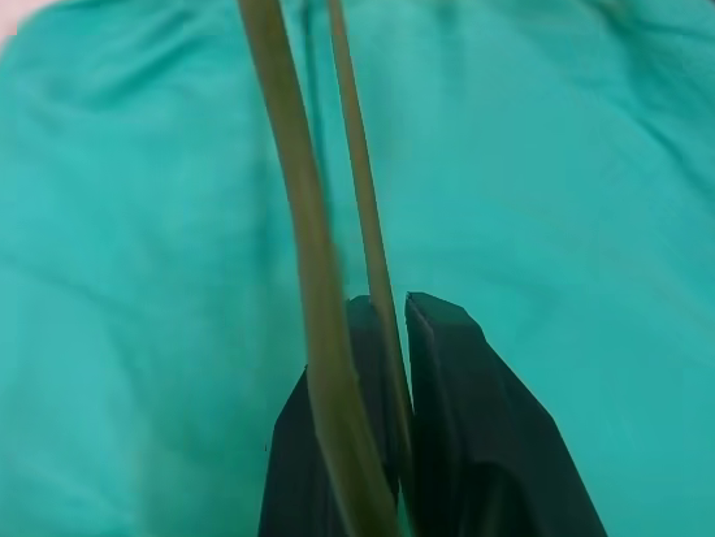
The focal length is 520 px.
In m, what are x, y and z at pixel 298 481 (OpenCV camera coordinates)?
(-0.007, 0.026, 0.061)

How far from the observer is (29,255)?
18.2 cm

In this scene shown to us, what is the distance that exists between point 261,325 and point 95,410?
0.05m

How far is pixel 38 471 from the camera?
0.14m

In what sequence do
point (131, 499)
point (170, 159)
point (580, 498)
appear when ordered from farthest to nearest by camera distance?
point (170, 159), point (131, 499), point (580, 498)

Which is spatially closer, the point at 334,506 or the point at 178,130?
the point at 334,506

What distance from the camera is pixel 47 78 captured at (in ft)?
0.74

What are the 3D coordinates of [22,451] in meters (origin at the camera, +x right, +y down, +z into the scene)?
(-0.097, 0.053, 0.145)

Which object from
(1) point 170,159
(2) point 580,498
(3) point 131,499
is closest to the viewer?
(2) point 580,498

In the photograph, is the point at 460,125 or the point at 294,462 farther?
the point at 460,125

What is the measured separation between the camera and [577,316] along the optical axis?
0.15 m

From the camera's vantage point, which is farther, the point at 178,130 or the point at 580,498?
the point at 178,130

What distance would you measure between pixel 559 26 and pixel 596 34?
0.01 meters

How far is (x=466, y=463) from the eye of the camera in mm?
61

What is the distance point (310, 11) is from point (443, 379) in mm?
184

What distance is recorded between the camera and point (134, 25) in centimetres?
23.3

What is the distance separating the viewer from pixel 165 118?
204mm

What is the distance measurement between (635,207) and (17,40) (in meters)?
0.28

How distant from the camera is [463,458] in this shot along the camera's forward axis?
0.202ft

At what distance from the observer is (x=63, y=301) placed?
0.17m

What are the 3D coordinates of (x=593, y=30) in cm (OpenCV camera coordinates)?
(8.9, -9.0, 19.3)

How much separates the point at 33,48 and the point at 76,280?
0.453 ft

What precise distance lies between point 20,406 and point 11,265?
0.184 feet
